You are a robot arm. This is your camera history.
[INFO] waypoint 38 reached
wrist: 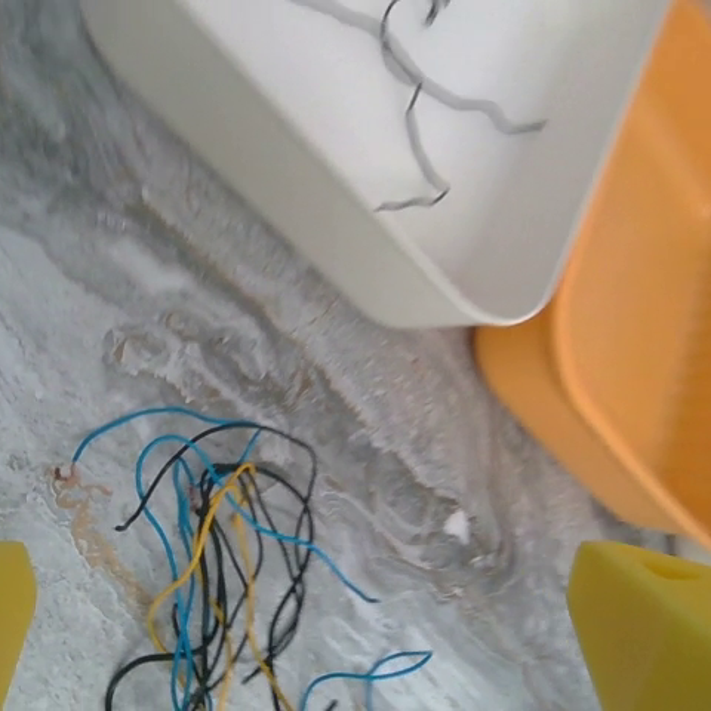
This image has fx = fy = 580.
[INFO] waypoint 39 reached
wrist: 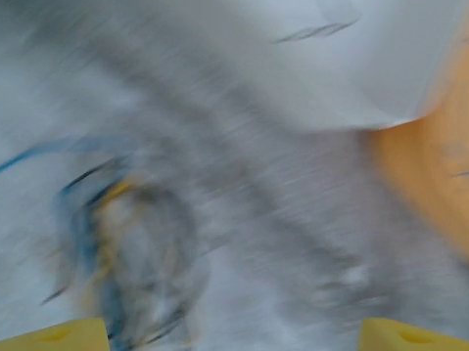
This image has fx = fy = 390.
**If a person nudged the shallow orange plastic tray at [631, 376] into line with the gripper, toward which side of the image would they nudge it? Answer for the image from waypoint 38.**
left

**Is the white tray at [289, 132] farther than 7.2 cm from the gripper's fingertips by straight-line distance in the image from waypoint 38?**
yes

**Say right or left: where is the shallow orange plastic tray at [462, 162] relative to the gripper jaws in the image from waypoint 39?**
right

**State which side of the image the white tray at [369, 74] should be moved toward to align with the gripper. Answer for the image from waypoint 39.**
left

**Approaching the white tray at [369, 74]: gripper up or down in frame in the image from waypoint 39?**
up

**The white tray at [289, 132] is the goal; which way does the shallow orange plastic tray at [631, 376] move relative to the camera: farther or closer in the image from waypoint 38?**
closer

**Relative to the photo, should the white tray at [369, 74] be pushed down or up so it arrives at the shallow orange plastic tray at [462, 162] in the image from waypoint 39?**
down

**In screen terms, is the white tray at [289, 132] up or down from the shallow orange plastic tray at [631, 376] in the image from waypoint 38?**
up

